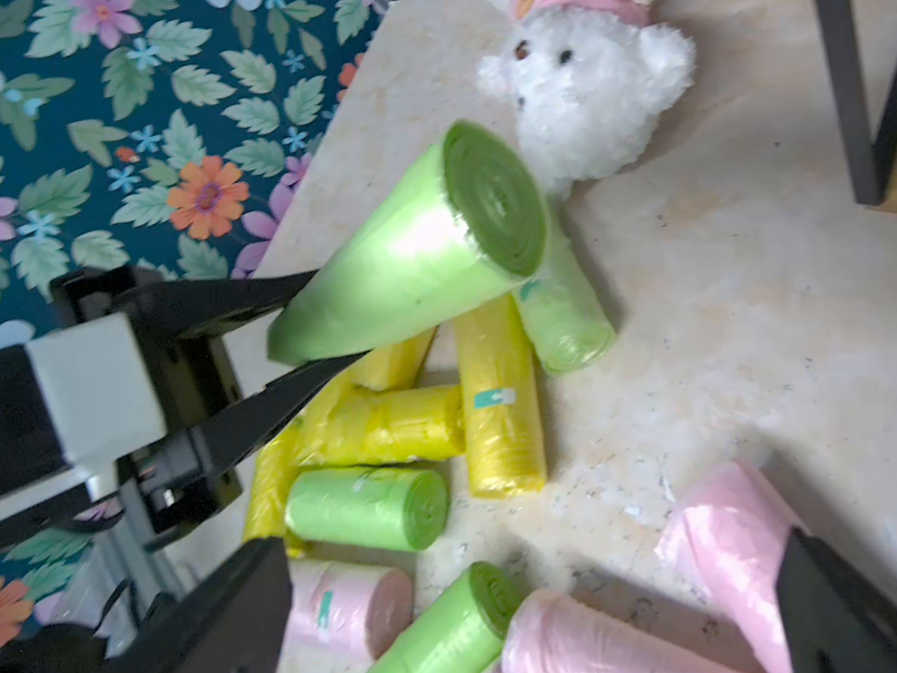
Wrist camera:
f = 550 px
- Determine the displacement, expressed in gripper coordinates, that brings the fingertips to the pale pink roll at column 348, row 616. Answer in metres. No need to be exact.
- 0.12 metres left, 0.27 metres down, 0.16 metres forward
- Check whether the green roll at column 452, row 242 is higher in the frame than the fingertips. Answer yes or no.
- yes
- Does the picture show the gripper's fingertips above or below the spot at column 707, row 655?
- above
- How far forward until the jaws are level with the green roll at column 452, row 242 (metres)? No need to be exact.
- 0.07 metres
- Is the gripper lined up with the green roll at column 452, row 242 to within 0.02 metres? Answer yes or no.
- no
